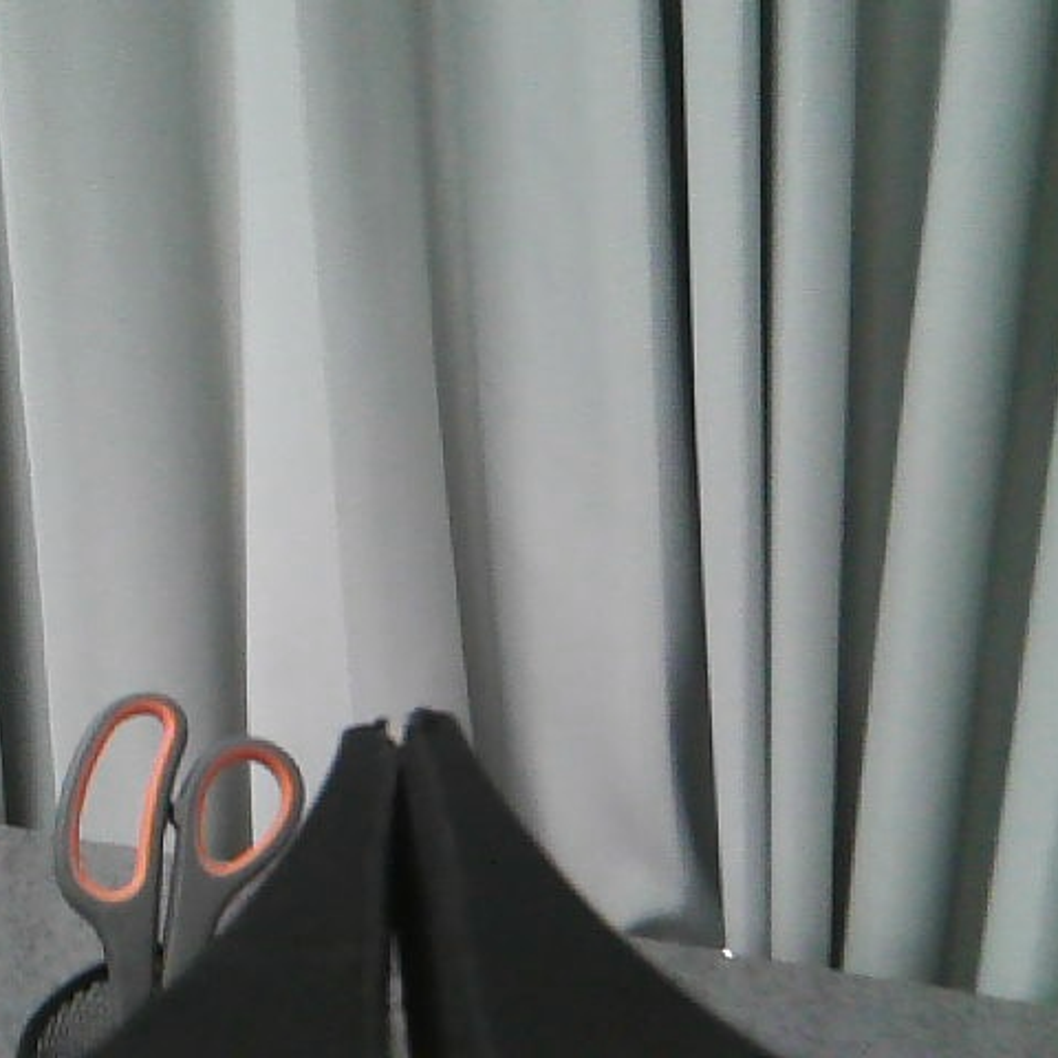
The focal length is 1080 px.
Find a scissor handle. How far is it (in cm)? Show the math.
Position in the image: (120, 913)
Endpoints: (54, 845), (159, 860)
Size in pixels = sqrt((159 - 54)^2 + (860 - 845)^2) = 106 px
Physical size ≈ 3.2 cm
Distance from the camera = focal length * physical size / size in pixels = 1080 * 3.2 / 106 = 32.6 cm
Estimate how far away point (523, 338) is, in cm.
52.7
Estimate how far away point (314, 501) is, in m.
0.53
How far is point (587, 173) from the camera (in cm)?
49.3
